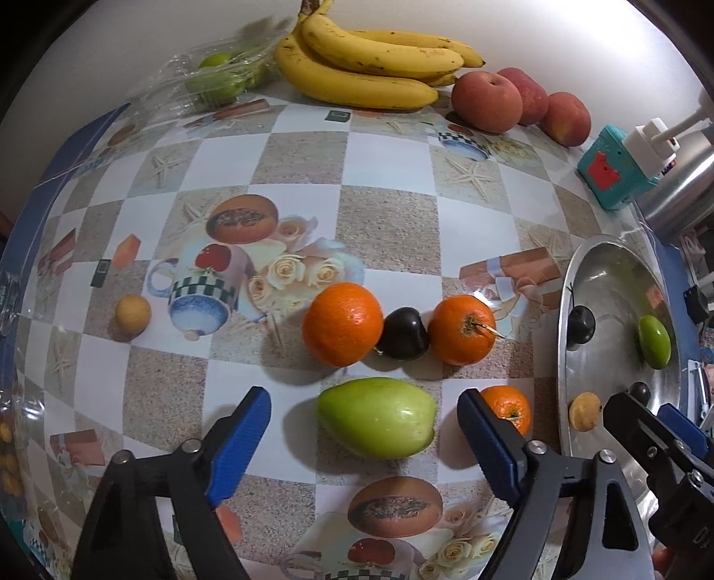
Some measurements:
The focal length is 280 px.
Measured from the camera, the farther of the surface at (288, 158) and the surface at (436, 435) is the surface at (288, 158).
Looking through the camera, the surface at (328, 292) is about 12.2 centimetres away.
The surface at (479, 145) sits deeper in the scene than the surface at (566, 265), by 2.7 centimetres.
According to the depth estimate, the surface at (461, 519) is 12.3 centimetres from the camera.
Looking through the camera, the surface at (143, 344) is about 13.7 centimetres away.
